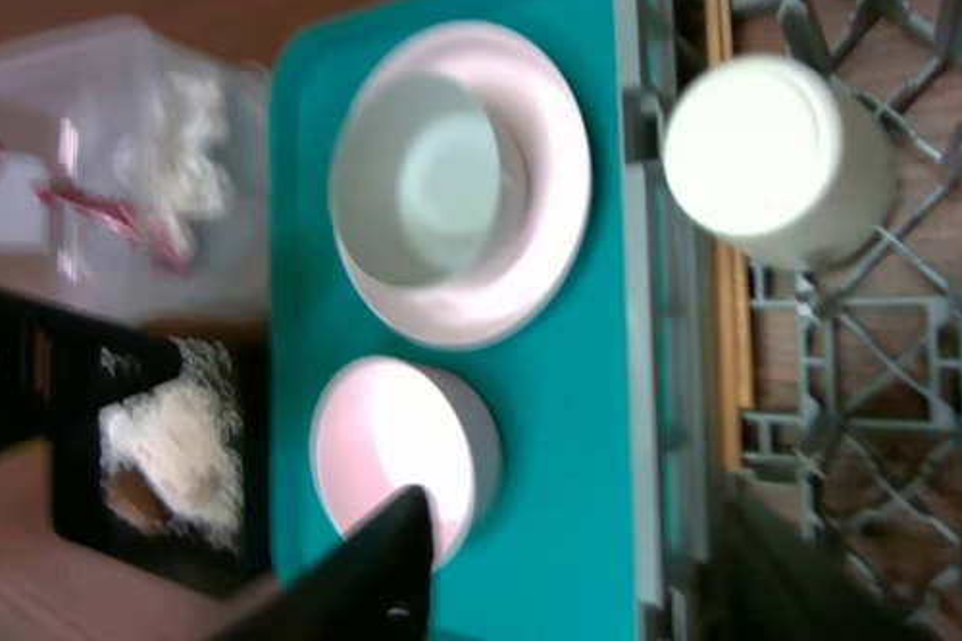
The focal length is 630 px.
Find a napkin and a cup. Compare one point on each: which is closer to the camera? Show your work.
Napkin: pixel (177, 141), depth ~ 45.2 cm
Cup: pixel (772, 149), depth ~ 19.1 cm
Comparison: 19.1 < 45.2
Answer: cup
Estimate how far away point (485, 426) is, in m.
0.359
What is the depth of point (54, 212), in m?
0.578
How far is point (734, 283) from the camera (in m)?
0.287
